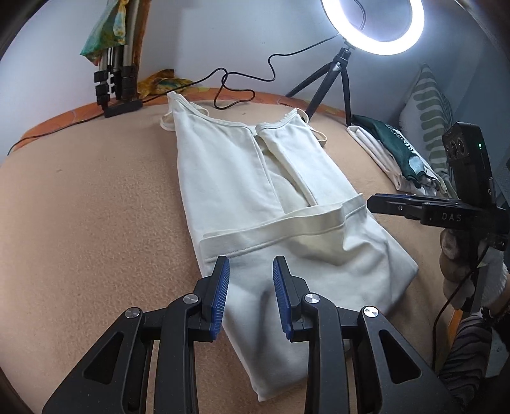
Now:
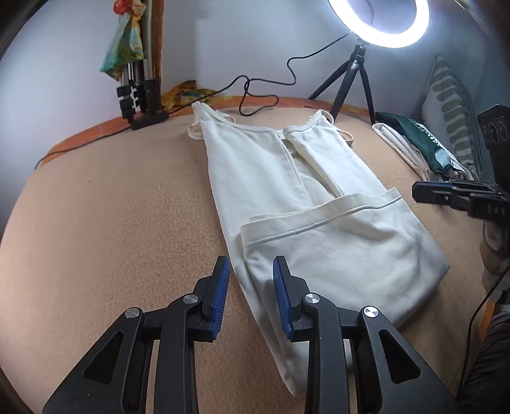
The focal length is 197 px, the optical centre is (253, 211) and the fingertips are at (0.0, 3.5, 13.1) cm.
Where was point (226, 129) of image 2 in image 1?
[198, 122]
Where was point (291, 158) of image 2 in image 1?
[261, 155]
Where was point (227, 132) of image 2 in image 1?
[199, 125]
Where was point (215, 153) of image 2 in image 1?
[185, 146]
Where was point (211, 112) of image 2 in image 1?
[185, 103]
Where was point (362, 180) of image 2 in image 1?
[332, 181]
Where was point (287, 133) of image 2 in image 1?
[260, 130]
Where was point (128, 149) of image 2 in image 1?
[99, 137]
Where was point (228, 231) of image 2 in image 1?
[193, 228]
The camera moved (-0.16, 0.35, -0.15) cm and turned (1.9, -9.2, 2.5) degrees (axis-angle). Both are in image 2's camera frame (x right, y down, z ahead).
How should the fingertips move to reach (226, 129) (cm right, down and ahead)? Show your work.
Match in image 1: (198, 122)
Lens distortion: too large to triangulate
Estimated depth ≈ 23.8 cm
Right of the camera ≈ -3.5 cm
Down from the camera ≈ -10.6 cm
From the fingertips = (right, down, depth) - fingertips = (-3.5, -10.6, 23.8) - (0.0, 3.5, 13.1) = (-3.5, -14.1, 10.7) cm
If I closed now, would that point be between the fingertips? no
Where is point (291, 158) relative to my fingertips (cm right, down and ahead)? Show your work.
Match in image 1: (261, 155)
Lens distortion: small
With the camera's turn undone = (261, 155) rotated by (-1.9, 9.2, -2.5) degrees = (291, 160)
Parallax in y = 160 - 158 = 2 px, too small to triangulate
Estimated depth ≈ 21.8 cm
Right of the camera ≈ 4.4 cm
Down from the camera ≈ -6.1 cm
From the fingertips = (right, down, depth) - fingertips = (4.4, -6.1, 21.8) - (0.0, 3.5, 13.1) = (4.4, -9.6, 8.7) cm
If I closed now, would that point be between the fingertips? no
